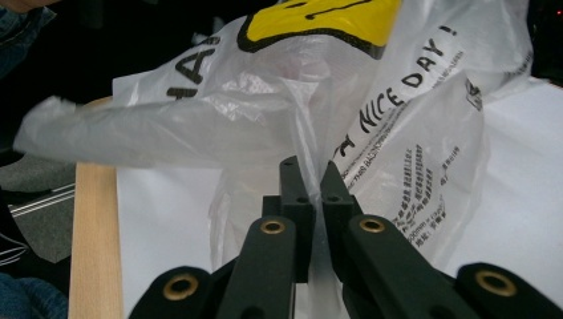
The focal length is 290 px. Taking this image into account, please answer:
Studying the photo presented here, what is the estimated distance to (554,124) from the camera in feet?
0.98

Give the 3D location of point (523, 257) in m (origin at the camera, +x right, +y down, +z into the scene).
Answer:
(0.174, 0.069, 0.205)

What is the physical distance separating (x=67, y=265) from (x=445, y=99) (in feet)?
1.32

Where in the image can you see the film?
[312,180]

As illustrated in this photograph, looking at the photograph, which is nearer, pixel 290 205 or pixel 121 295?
pixel 290 205

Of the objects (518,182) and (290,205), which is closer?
(290,205)

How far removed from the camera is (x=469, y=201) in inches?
8.96

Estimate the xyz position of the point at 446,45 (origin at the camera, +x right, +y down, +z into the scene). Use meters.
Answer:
(0.117, -0.081, 0.201)

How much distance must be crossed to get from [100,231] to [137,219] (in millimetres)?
36

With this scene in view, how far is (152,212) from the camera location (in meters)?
0.25

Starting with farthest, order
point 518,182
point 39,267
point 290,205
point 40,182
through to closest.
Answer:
point 40,182
point 39,267
point 518,182
point 290,205

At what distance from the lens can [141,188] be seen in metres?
0.27

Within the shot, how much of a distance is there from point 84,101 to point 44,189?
107.0cm

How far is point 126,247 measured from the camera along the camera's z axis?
23.1 cm

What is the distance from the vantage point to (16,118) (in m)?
0.37

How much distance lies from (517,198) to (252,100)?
234 mm

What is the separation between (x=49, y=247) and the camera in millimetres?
1020

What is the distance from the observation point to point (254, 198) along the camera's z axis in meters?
0.20
